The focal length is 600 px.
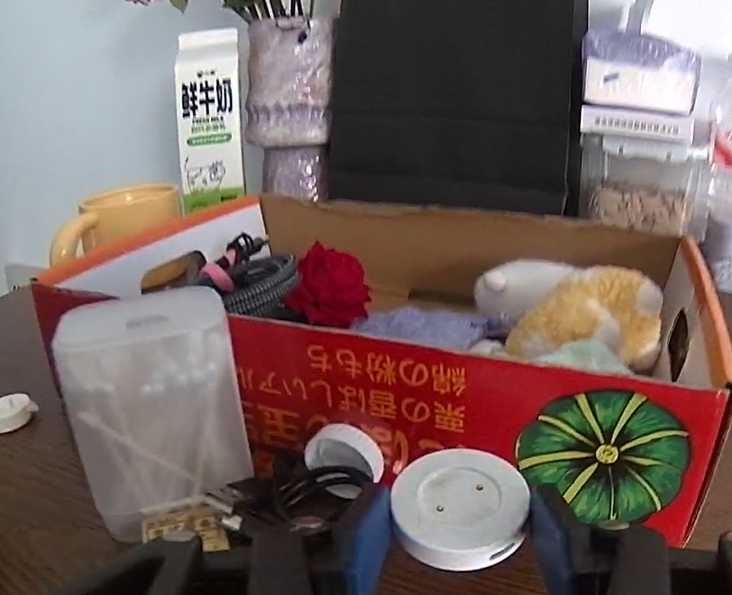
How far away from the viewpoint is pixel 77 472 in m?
0.244

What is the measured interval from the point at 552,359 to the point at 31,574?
0.721 feet

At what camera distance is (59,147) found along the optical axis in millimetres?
1016

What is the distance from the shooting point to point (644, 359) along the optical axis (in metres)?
0.286

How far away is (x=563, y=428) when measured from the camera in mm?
180

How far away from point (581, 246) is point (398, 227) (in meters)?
0.130

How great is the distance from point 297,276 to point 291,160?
0.380 m

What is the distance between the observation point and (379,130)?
60.1 centimetres

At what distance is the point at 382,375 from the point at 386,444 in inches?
1.14

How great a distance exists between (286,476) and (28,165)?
116.0 cm

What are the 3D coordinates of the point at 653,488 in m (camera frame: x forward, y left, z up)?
(0.174, -0.094, -0.063)

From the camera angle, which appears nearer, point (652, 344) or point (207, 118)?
point (652, 344)

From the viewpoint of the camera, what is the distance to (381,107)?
0.593 m

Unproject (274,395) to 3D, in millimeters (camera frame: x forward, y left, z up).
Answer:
(226, 36, -37)

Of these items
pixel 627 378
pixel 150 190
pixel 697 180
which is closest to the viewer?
pixel 627 378

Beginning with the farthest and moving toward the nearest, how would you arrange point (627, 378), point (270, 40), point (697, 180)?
1. point (270, 40)
2. point (697, 180)
3. point (627, 378)

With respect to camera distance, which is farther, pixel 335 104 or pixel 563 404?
pixel 335 104

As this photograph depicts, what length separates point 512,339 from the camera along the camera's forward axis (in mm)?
281

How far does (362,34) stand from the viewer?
1.903 ft

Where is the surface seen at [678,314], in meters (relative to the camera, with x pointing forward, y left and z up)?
(0.286, -0.165, -0.007)

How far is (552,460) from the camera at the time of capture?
18.6cm

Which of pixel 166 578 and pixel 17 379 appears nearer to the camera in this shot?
pixel 166 578

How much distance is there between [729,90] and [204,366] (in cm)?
56.6
